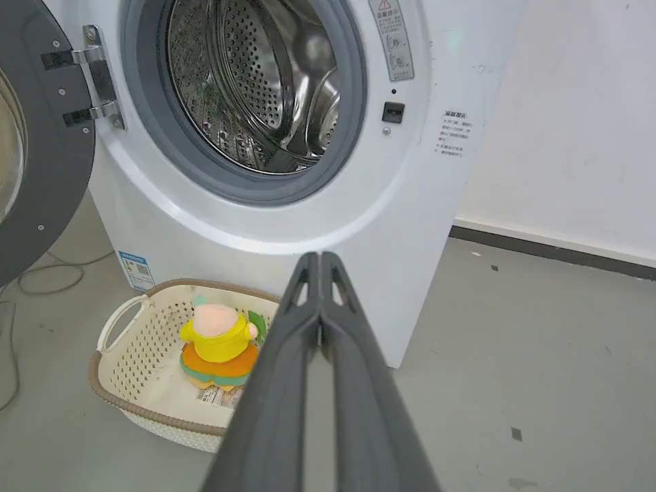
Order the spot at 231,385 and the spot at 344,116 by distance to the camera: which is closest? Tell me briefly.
The spot at 344,116 is the nearer one.
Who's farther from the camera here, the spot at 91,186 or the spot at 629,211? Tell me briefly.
I'd go with the spot at 629,211.
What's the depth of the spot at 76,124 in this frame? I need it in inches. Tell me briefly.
About 17 inches from the camera.
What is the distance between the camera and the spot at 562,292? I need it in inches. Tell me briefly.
It's about 34 inches away.
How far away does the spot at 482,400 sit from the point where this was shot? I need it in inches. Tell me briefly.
Depth: 25 inches.
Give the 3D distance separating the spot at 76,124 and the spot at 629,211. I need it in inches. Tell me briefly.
approx 46 inches
